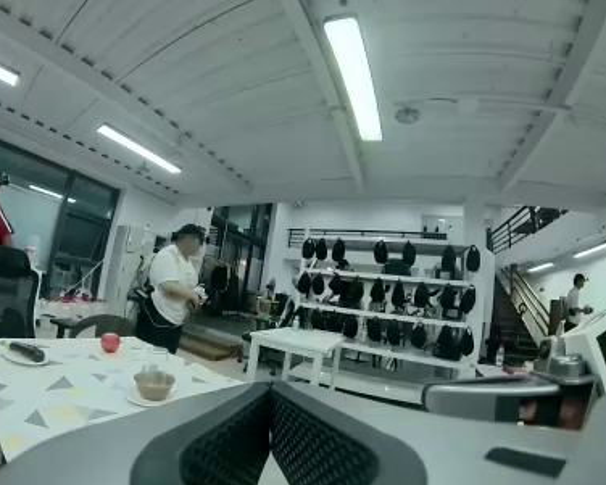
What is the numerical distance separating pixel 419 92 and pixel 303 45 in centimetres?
115.4

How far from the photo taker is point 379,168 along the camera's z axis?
3.313m

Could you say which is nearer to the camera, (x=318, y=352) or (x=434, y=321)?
(x=318, y=352)

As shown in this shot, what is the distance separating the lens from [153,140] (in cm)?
287.7

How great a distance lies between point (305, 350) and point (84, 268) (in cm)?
408.6

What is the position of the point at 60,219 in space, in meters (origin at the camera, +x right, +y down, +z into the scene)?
(-3.788, -0.457, 2.738)

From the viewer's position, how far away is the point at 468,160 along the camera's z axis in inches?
109.28

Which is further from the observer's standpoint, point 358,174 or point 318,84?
point 358,174

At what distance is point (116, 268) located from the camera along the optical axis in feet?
10.718

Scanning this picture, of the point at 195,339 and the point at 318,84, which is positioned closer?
the point at 318,84

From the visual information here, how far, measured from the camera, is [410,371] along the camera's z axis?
317.8 centimetres

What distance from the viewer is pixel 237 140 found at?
2940 mm

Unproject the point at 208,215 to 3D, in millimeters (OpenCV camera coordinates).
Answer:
(-2190, -673, 5411)

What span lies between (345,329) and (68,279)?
434.4cm

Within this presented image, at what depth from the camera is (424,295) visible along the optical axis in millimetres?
2441

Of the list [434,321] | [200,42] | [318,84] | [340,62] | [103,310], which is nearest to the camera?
[340,62]

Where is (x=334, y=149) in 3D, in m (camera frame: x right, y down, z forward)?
(0.409, -1.179, 3.018)

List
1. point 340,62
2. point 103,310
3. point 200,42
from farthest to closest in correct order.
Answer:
1. point 103,310
2. point 200,42
3. point 340,62

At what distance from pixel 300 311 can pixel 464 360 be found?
6.417 ft

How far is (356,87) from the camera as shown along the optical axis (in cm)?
159.0

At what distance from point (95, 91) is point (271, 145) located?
2.076 metres

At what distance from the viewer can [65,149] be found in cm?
256.8

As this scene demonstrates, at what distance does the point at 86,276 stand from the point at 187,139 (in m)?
2.938
